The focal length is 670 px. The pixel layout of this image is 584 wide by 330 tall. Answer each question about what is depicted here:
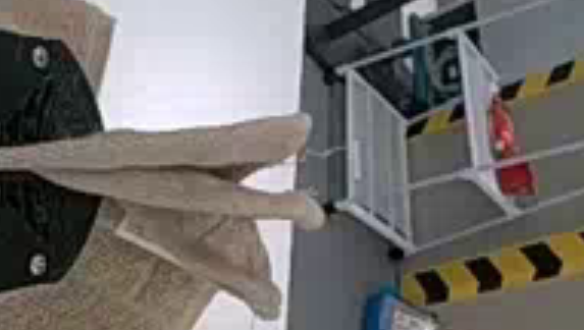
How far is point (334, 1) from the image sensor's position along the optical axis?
8.056 feet

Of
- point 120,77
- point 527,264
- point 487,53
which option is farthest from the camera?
point 487,53

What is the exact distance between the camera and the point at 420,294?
2.222 meters

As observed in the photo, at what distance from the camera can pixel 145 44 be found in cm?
40.2

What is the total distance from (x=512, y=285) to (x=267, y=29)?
176.7 cm

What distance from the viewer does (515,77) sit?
2.335 metres

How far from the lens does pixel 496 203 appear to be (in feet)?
6.902

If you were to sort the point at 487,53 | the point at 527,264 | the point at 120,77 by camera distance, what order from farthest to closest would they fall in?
the point at 487,53 > the point at 527,264 > the point at 120,77

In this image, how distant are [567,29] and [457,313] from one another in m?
1.071

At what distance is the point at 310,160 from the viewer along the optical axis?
209.5 cm

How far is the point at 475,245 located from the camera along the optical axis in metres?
2.114

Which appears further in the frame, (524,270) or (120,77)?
(524,270)

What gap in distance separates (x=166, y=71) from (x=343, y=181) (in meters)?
1.730

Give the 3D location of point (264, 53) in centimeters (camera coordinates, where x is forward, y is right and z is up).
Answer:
(50.1, -2.0, 8.4)

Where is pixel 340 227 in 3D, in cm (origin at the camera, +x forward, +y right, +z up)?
(209.9, 15.8, -19.7)

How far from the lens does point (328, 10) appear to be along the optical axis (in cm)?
242.6

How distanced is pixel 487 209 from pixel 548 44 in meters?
0.658

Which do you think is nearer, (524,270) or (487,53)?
(524,270)

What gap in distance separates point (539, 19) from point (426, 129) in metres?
0.574

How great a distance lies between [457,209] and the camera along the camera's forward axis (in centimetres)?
221.3

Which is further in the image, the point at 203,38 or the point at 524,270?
the point at 524,270

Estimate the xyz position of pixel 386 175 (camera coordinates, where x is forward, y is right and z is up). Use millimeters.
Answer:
(2244, 325, -36)

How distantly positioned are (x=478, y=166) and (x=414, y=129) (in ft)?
2.427
